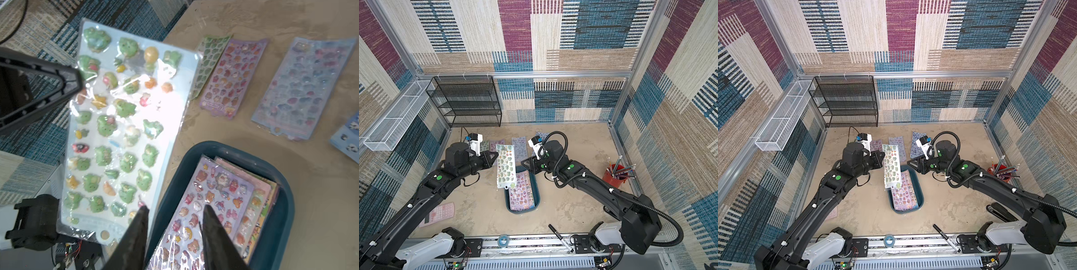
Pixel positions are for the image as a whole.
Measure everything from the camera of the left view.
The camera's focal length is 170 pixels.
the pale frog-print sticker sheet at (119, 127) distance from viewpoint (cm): 15
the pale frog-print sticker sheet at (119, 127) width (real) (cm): 10
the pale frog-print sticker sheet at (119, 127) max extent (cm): 19
